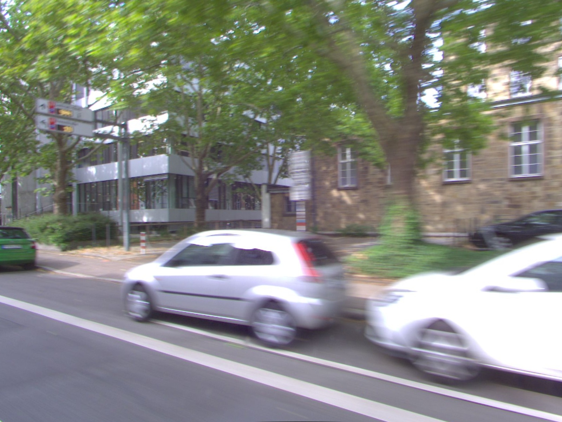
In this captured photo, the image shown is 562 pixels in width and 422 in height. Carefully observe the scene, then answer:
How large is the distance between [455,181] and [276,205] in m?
13.4

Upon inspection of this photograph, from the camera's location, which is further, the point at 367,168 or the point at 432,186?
the point at 367,168

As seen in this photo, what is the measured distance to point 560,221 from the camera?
10194 mm

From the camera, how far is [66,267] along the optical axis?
12152 millimetres

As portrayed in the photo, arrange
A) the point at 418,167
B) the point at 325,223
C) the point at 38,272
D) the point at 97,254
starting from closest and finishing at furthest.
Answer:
1. the point at 418,167
2. the point at 38,272
3. the point at 97,254
4. the point at 325,223

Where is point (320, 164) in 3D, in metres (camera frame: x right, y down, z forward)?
(3.03, -3.33, 25.94)

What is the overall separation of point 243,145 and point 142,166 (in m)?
13.2

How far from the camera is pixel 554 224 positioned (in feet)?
37.0

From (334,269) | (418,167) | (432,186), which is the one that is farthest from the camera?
(432,186)

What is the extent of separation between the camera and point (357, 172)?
24.2 meters

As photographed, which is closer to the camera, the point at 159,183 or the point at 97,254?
the point at 97,254

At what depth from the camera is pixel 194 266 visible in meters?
5.03

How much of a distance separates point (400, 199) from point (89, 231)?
14827 millimetres

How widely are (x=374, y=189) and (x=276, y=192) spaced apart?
8257 mm

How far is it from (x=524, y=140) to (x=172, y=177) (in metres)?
28.0

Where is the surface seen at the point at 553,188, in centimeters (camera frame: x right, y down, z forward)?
(1460, -116, 1781)

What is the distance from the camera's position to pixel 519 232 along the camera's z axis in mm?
10598

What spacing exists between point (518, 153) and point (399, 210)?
603 inches

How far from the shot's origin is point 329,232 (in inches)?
930

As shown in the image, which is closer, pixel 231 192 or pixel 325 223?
pixel 325 223

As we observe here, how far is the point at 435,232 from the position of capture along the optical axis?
69.6 ft

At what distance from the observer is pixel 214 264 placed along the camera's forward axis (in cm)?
485

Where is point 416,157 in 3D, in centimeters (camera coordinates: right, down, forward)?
(326, -124, 813)
